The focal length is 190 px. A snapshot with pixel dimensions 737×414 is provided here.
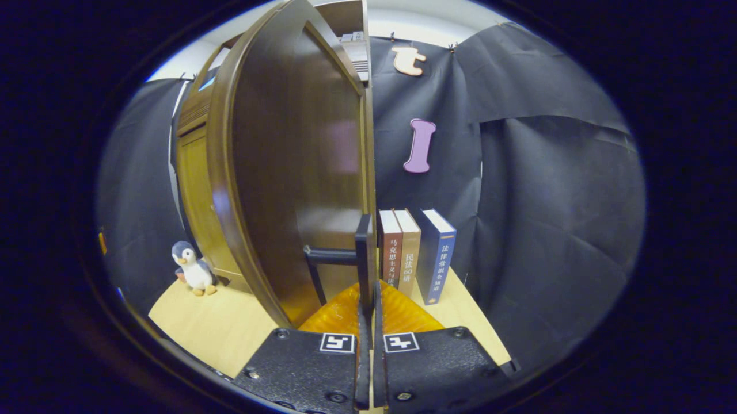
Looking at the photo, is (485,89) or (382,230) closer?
(382,230)

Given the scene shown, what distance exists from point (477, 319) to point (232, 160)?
0.573 meters

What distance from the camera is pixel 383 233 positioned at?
1.319ft

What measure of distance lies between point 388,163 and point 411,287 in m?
0.647

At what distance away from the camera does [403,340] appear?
0.063m

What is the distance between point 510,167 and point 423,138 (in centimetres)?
44.8

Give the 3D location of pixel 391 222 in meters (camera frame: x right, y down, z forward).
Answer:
(0.051, 0.030, 0.446)

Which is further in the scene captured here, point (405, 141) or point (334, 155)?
point (405, 141)

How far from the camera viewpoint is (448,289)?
50.5 cm

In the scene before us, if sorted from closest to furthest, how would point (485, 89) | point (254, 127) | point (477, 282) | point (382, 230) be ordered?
point (254, 127)
point (382, 230)
point (485, 89)
point (477, 282)

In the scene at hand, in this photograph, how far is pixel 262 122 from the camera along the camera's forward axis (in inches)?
3.03

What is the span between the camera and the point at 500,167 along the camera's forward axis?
664 mm

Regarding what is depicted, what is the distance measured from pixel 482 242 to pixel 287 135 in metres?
1.033

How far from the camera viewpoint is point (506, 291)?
565 mm

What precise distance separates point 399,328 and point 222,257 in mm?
562

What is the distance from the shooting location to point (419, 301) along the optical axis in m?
0.478

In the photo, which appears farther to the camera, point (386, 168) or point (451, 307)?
point (386, 168)

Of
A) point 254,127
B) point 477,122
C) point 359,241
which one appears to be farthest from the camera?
point 477,122

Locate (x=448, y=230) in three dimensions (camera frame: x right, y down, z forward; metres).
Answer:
(0.167, 0.047, 0.364)

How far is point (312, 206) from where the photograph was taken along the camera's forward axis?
0.142m

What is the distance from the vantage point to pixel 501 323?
518 millimetres

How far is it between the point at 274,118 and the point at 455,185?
0.987 m

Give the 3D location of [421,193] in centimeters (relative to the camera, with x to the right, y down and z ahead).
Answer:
(26.9, -10.6, 92.8)
